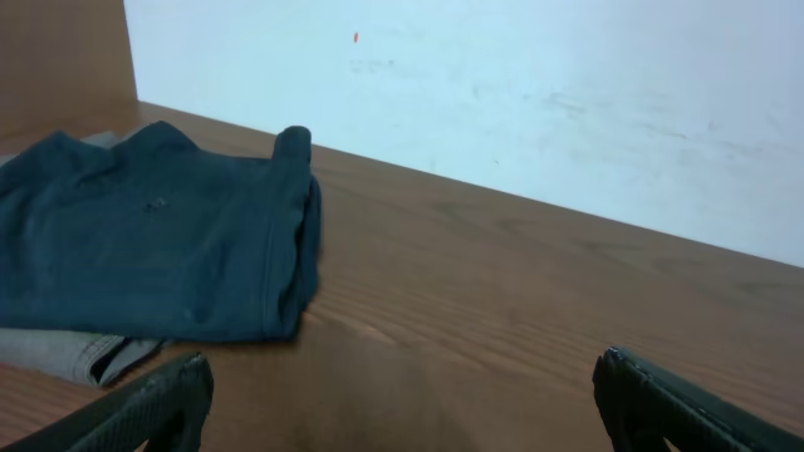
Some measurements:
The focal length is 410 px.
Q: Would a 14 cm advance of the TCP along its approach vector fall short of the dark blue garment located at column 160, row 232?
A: yes
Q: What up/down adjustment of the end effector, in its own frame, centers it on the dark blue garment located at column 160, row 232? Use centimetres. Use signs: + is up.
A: -7.2
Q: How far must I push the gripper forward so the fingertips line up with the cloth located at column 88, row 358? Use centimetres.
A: 11.5
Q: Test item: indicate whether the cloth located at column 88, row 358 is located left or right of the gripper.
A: left
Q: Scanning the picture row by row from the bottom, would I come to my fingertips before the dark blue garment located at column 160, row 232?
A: yes
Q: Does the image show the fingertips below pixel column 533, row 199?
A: yes
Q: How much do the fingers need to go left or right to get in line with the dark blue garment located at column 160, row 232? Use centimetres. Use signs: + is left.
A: 19.1
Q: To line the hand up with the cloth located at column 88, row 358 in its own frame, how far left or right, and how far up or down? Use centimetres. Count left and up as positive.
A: 19.3, -10.9
